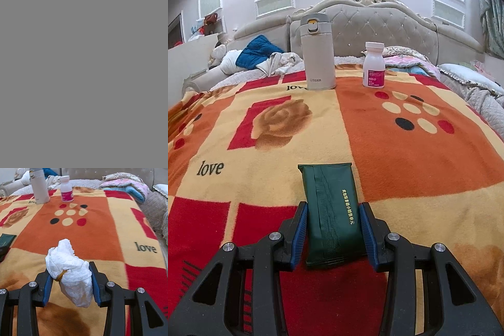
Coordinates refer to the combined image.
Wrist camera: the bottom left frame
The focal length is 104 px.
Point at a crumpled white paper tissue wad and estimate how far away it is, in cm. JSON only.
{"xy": [72, 273], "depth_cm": 8.6}
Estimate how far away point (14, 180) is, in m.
1.631
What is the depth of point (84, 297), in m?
0.084
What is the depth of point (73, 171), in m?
1.371
